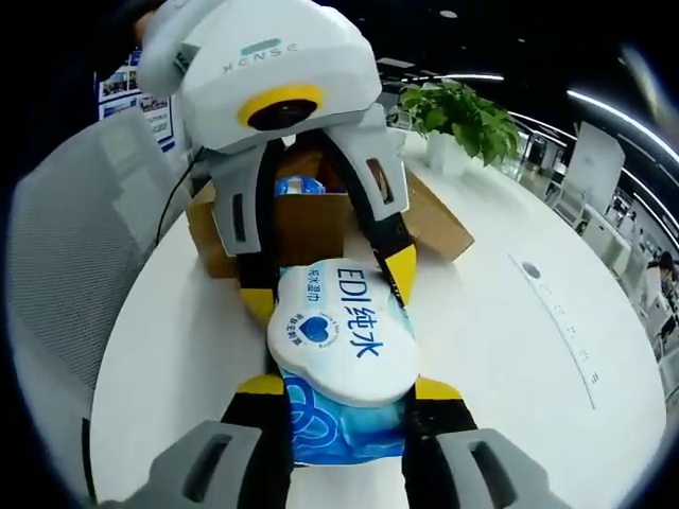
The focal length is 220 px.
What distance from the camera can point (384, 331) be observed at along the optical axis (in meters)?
0.104

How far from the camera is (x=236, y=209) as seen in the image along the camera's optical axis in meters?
0.107

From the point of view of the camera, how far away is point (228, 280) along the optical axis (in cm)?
21.8

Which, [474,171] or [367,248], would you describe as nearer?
[367,248]

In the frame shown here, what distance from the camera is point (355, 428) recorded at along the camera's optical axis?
0.077 meters

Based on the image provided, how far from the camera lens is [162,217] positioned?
0.286 meters

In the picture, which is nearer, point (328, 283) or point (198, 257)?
point (328, 283)

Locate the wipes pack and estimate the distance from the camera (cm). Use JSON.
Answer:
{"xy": [340, 339], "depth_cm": 9.7}

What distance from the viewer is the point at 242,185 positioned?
0.326 feet

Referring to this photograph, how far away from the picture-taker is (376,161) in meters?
0.106

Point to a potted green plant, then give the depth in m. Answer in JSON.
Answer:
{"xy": [456, 111], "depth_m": 0.435}

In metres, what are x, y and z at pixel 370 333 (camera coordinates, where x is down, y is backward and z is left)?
(0.029, -0.102, -0.009)

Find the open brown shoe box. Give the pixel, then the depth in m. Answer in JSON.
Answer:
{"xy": [318, 227], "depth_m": 0.200}

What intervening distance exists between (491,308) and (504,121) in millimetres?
550

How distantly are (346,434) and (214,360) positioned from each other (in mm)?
135

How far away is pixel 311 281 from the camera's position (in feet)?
0.416

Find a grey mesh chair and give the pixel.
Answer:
(64,265)

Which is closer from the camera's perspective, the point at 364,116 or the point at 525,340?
the point at 364,116

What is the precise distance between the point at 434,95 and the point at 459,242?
1.646ft

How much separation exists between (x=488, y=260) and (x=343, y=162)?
284mm

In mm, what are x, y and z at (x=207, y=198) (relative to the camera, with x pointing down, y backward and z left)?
(-80, -199, 157)

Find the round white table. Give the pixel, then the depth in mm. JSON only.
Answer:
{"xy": [509, 350], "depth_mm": 181}
